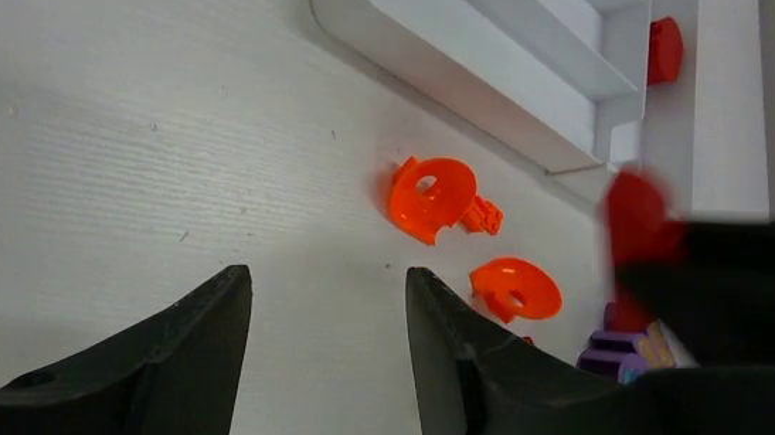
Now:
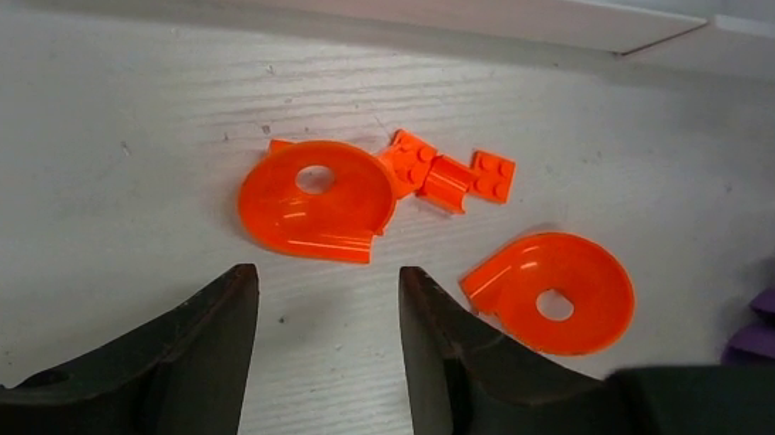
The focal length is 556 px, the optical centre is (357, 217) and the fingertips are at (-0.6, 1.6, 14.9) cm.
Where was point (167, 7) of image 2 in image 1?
[370, 68]
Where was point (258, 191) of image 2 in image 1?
[405, 182]
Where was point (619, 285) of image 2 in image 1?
[552, 294]
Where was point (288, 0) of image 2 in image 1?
[429, 87]
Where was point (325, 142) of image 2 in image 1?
[442, 161]
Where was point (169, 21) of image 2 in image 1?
[369, 75]
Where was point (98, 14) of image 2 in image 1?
[337, 56]
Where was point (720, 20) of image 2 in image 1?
[608, 164]
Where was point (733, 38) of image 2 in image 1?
[610, 178]
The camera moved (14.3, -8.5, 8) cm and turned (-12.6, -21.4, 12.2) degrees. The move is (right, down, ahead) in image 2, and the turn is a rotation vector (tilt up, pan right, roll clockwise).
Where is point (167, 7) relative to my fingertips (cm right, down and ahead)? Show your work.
In image 1: (370, 68)
Lens distortion: small
With the camera's turn undone = (370, 68) rotated by (12.6, 21.4, -12.2) degrees = (547, -116)
Disparity in x = 547 - 167 = 380 px
Pixels from centre = 547 - 357 = 190 px
Depth = (focal length × move right - pixels from centre × move ahead) / disparity = (556 × 14.3 - 190 × 8) / 380 = (7950.8 - 1520) / 380 = 6430.8 / 380 = 16.9 cm
Right of the camera = (x - centre x) × depth / focal length = (167 - 357) × 16.9 / 556 = -5.8 cm
Down from the camera = (y - centre y) × depth / focal length = (7 - 217) × 16.9 / 556 = -6.4 cm
From the fingertips = (right, down, depth) - fingertips = (-5.8, -6.4, 16.9) - (-0.6, 1.6, 14.9) = (-5.2, -8.0, 2.0) cm
Would the fingertips close on that exact spot? no
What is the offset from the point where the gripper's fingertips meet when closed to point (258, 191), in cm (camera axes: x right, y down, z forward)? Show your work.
In image 1: (405, 182)
Lens distortion: small
With the camera's turn undone = (405, 182) rotated by (12.6, 21.4, -12.2) degrees = (614, 8)
Disparity in x = 614 - 258 = 356 px
Pixels from centre = 614 - 357 = 257 px
Depth = (focal length × move right - pixels from centre × move ahead) / disparity = (556 × 14.3 - 257 × 8) / 356 = (7950.8 - 2056) / 356 = 5894.8 / 356 = 16.6 cm
Right of the camera = (x - centre x) × depth / focal length = (258 - 357) × 16.6 / 556 = -3.0 cm
Down from the camera = (y - centre y) × depth / focal length = (191 - 217) × 16.6 / 556 = -0.8 cm
From the fingertips = (right, down, depth) - fingertips = (-3.0, -0.8, 16.6) - (-0.6, 1.6, 14.9) = (-2.4, -2.4, 1.7) cm
Would the fingertips close on that exact spot? no
